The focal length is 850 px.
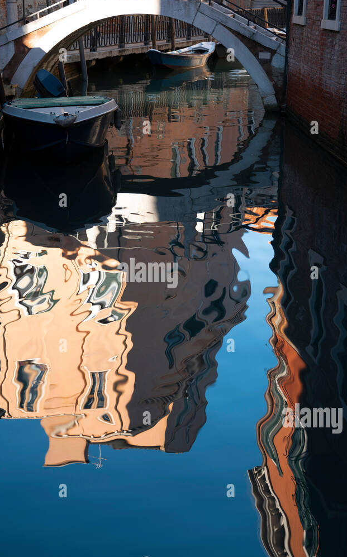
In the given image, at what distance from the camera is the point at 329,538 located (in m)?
3.19

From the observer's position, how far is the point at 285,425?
408 cm

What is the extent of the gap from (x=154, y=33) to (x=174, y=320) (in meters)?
21.6

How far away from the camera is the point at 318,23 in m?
11.9

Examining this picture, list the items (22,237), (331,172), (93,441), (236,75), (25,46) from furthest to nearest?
(236,75) > (25,46) > (331,172) > (22,237) > (93,441)

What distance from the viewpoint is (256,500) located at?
11.4ft

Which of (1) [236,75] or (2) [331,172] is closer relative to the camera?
(2) [331,172]

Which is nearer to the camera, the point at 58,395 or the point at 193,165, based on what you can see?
the point at 58,395

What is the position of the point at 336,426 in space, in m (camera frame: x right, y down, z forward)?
(0.77, 0.70, 4.06)

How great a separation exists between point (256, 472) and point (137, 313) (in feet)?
6.64

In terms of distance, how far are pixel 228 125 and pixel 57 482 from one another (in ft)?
38.8

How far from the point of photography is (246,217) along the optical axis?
839cm

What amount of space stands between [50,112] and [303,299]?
6050 mm

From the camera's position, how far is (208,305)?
5734 mm

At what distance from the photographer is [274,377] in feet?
15.1

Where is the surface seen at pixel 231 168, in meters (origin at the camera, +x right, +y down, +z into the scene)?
(0.73, -1.39, 10.91)

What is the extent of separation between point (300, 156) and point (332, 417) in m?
7.67

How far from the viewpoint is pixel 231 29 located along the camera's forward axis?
15.1 m

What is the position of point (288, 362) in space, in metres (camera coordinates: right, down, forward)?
(0.64, 0.48, 4.80)

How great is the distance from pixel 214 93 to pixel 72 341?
15665 millimetres

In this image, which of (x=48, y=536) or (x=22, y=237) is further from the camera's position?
(x=22, y=237)

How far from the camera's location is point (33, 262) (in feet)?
22.0

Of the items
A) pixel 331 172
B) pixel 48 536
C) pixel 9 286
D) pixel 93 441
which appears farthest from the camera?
pixel 331 172
